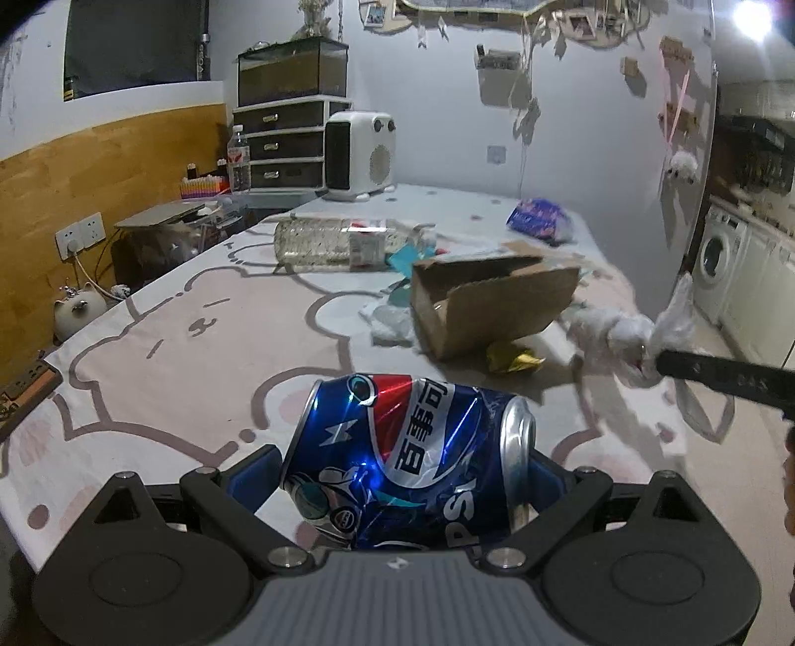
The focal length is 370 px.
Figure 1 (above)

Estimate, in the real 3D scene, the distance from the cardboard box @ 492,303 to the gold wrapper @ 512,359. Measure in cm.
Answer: 4.9 centimetres
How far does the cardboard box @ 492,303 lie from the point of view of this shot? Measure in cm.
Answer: 29.6 centimetres
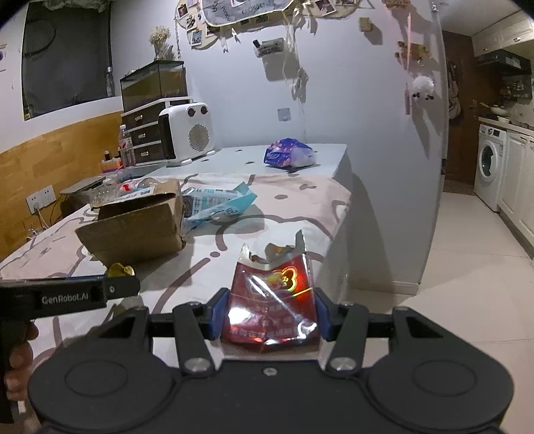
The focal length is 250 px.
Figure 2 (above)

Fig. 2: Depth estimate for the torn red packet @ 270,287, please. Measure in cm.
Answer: 13.0 centimetres
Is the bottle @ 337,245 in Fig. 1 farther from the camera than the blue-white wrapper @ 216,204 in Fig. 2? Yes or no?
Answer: Yes
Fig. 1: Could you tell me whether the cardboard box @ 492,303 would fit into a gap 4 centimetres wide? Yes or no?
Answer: No
